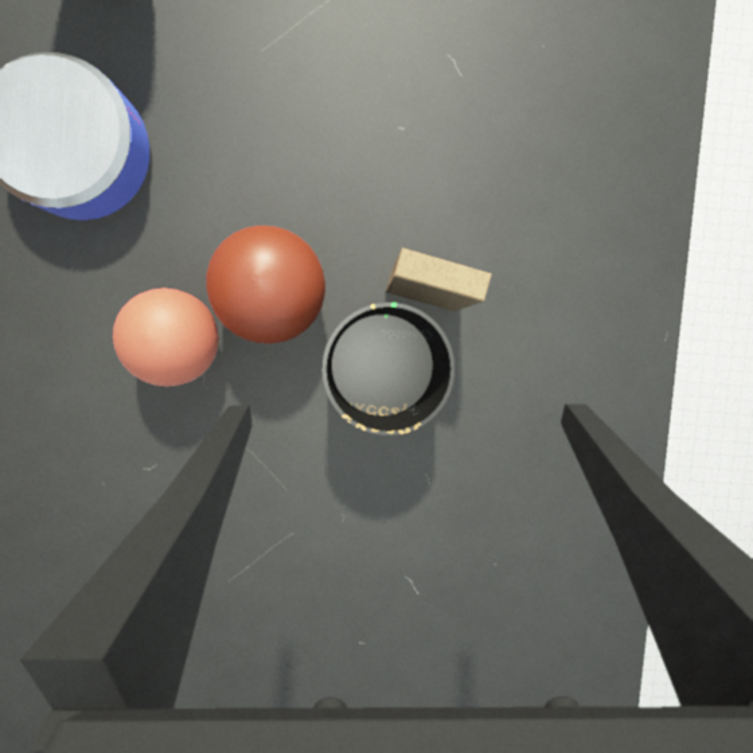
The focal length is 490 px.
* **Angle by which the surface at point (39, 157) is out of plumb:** 90 deg
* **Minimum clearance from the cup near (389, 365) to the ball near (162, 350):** 6.5 cm
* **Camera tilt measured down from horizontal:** 86 deg
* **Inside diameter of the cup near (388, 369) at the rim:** 6.6 cm
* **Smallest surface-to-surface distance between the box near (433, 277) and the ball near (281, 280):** 3.7 cm
